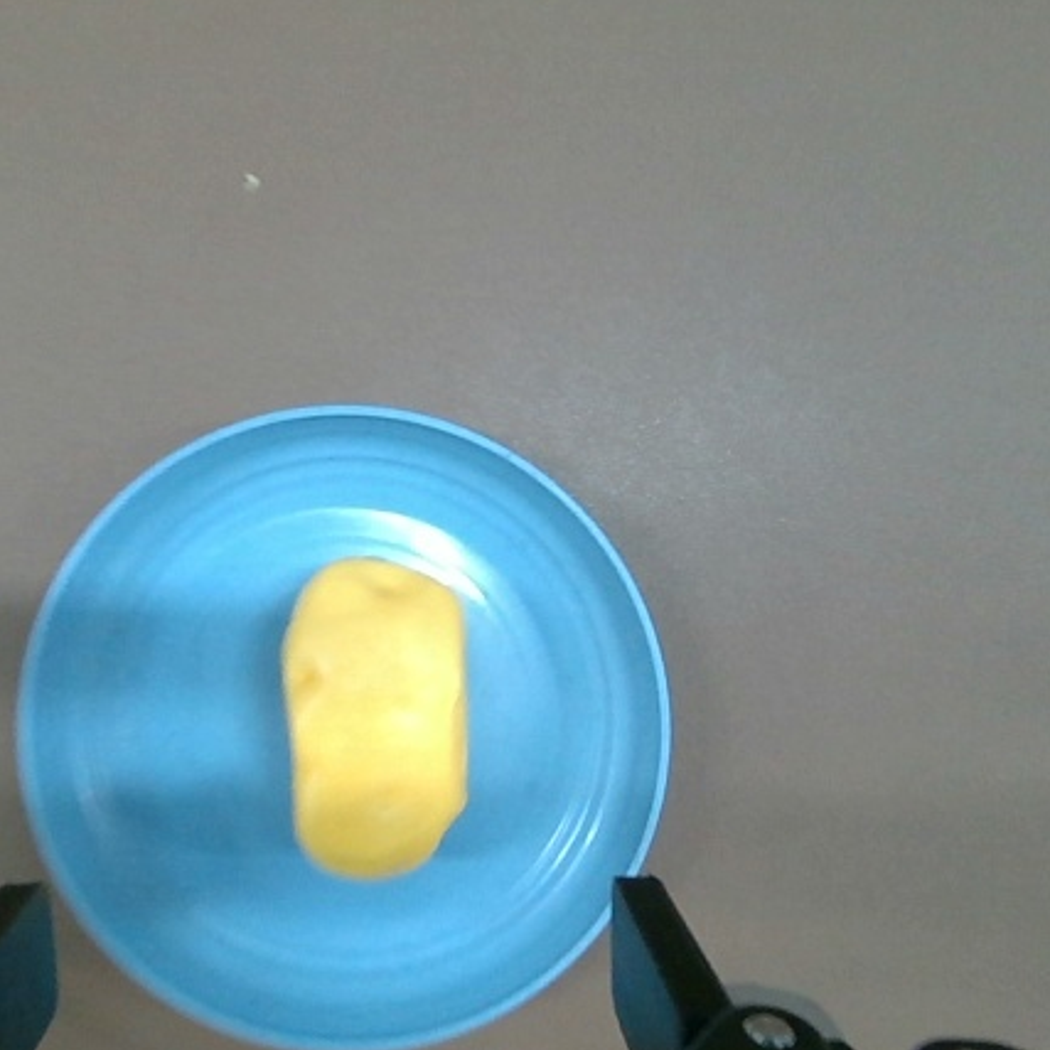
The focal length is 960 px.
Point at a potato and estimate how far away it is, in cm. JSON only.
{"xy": [379, 748], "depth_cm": 25.1}
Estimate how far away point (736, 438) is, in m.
0.309
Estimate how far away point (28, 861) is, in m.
0.313
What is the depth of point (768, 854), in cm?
31.0
